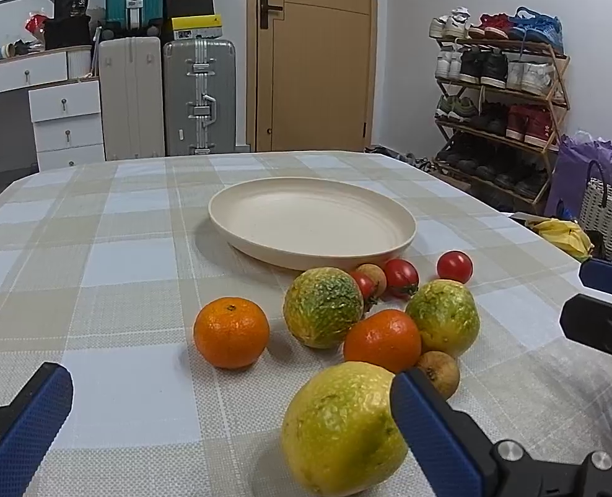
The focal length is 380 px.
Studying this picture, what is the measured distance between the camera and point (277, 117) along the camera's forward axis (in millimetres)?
2875

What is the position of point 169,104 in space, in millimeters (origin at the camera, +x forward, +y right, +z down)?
(2019, -771, -855)

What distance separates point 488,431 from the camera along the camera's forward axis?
0.197 metres

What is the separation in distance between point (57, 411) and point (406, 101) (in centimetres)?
320.9

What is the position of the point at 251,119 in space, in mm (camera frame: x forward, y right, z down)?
(2806, -397, -1002)

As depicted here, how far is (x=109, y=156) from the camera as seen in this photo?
2017 millimetres

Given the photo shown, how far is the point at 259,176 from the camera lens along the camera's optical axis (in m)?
0.630

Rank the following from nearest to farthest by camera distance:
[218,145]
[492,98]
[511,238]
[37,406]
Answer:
[37,406]
[511,238]
[492,98]
[218,145]

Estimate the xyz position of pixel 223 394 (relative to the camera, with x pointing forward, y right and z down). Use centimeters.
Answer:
(21.4, -4.7, 8.8)

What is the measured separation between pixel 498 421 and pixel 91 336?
0.290m

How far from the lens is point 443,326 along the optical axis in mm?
239

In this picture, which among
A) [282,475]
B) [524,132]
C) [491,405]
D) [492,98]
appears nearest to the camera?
[282,475]

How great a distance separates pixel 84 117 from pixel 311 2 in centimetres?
193.0

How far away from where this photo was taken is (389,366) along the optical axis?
21.9 cm

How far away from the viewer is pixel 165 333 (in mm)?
258

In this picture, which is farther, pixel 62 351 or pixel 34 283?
pixel 34 283

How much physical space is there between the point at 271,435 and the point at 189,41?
2272 millimetres

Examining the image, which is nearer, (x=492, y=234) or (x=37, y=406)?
(x=37, y=406)

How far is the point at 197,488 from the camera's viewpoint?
6.06 inches

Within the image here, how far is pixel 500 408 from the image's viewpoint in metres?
0.215

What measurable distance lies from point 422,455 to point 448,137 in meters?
2.467

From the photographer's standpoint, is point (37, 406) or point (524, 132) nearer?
point (37, 406)

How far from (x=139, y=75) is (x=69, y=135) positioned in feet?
1.801
